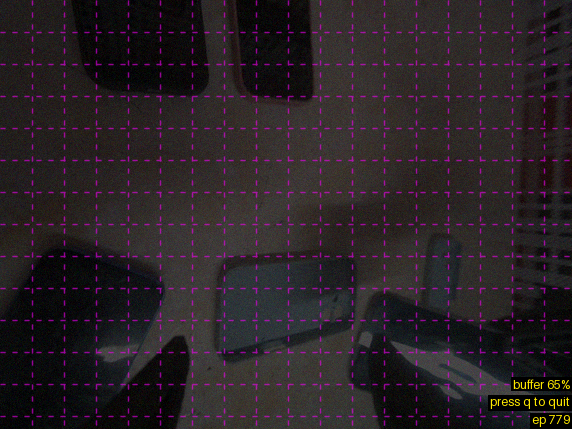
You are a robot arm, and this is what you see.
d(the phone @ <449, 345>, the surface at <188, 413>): 8 inches
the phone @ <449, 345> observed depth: 7 inches
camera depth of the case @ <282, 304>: 9 inches
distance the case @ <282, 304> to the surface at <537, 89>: 29 inches
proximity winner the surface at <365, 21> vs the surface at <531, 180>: the surface at <365, 21>
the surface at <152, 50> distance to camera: 6 inches
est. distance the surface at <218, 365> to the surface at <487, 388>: 8 inches
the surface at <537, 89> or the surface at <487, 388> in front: the surface at <487, 388>
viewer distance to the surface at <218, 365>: 8 inches
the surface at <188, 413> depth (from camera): 7 inches
